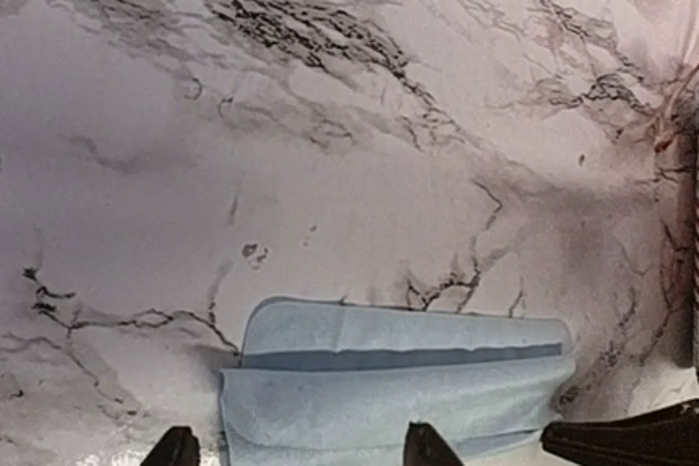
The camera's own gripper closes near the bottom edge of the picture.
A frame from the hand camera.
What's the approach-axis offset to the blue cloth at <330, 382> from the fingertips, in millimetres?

Around 52 millimetres forward.

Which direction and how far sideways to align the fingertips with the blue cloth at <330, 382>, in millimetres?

Roughly 9 millimetres right.

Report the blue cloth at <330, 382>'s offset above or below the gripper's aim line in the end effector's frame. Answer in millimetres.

Shift 37 millimetres down.

